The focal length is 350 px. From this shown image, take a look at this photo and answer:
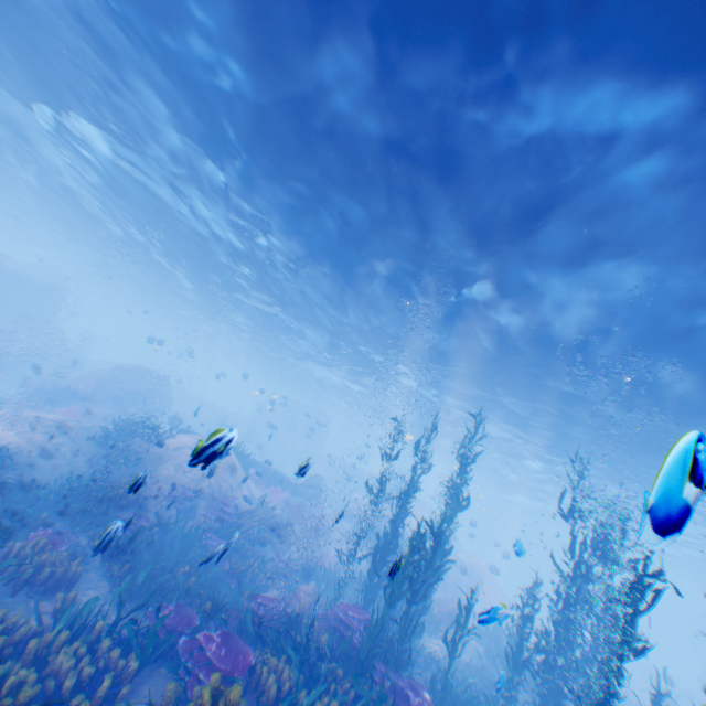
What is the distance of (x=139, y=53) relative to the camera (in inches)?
398

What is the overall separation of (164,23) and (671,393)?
19.8m

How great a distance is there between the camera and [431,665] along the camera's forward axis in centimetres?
1245

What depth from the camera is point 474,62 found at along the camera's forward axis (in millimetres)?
6773

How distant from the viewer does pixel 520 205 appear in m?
9.05

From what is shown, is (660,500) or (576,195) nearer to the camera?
(660,500)

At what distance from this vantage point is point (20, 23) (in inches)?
439

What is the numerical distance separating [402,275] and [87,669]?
13.3 meters

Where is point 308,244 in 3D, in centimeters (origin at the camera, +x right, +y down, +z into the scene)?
(-192, -466, 1513)

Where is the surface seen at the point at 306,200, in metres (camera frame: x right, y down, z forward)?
(-1.67, -5.46, 12.61)

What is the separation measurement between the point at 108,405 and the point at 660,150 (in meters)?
29.0

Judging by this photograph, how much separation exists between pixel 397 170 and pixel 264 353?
104 feet

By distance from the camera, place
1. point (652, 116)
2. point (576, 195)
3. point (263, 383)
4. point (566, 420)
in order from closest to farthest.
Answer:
point (652, 116)
point (576, 195)
point (566, 420)
point (263, 383)

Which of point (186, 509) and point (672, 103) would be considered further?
point (186, 509)

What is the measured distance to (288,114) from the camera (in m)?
9.70

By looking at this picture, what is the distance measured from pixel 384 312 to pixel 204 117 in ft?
34.5

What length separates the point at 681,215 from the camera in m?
7.57

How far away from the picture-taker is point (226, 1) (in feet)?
25.6

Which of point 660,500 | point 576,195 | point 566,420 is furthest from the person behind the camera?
point 566,420

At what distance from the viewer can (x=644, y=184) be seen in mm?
7352

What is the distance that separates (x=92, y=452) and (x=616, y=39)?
19553 mm

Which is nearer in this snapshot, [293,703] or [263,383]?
[293,703]

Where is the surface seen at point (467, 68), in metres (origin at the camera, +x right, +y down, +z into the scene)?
(2.24, -5.57, 6.93)
